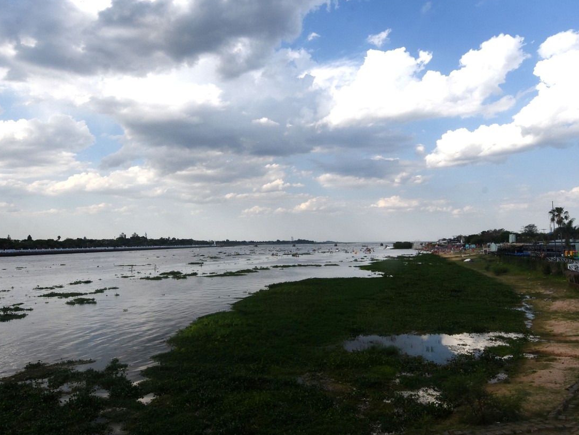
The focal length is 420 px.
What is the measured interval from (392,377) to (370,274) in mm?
50457

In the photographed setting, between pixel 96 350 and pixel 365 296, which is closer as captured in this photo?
pixel 96 350

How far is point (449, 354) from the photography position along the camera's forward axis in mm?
19307

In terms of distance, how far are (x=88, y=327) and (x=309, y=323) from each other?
14.5 m

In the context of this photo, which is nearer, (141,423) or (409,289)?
(141,423)

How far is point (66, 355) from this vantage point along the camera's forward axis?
2059cm

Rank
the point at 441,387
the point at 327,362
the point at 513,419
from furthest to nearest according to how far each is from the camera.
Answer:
1. the point at 327,362
2. the point at 441,387
3. the point at 513,419

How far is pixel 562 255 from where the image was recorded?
232 ft

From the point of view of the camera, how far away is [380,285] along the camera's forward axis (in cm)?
4747

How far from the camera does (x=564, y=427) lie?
1047cm

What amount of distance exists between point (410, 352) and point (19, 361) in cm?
1872

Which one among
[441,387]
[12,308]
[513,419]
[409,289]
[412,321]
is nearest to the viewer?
[513,419]

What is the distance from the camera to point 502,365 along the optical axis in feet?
55.8

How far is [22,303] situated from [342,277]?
132 ft

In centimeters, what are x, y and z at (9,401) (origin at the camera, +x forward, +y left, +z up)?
(1391, 951, -626)

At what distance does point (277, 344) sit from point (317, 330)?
13.5 feet

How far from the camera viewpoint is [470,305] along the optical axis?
32.0 metres

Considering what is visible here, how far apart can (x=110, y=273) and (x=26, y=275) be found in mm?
15191

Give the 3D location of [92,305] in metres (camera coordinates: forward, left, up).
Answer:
(36.62, 17.57, -7.87)

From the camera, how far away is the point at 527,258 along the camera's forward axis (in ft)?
223

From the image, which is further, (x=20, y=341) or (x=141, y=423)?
(x=20, y=341)

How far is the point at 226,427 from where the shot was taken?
36.5 ft

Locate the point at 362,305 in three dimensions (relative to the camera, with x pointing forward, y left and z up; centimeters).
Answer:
(3335, -580, -715)
